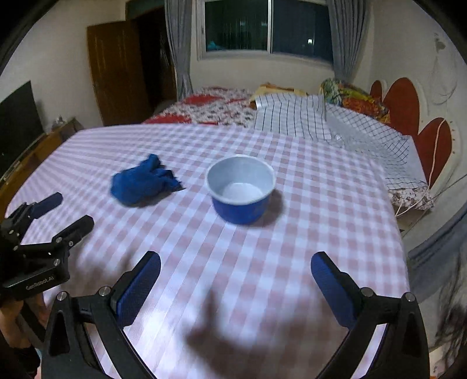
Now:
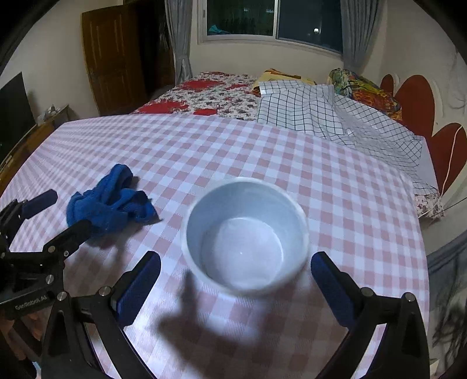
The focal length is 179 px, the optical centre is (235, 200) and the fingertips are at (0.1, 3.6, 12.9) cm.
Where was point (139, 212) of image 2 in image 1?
[170, 182]
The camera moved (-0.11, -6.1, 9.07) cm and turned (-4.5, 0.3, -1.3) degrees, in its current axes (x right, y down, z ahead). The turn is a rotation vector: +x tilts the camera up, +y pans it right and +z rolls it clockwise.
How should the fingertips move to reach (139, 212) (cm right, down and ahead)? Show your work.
In image 1: (170, 182)
Lens distortion: large, but it has little effect on this depth
With the camera's turn undone = (170, 182) rotated by (4.5, -0.3, 1.3) degrees = (169, 166)
Shift in y = 166 - 212 = -46 px
Pixels from centre = 166 - 200 = -34 px
Depth = (focal length * move down - pixels from centre * move ahead) / shift = (179 * (-6.1) - (-34) * 9.07) / (-46) = (-1091.9 - (-308.38)) / (-46) = -783.52 / (-46) = 17.0 cm
Right of the camera ≈ -10.1 cm
Down from the camera ≈ 1.3 cm
From the fingertips = (right, down, depth) - fingertips = (-10.1, 1.3, 17.0) - (0.1, 3.6, 12.9) = (-10.2, -2.3, 4.1) cm
Is that point where the fingertips would close? no
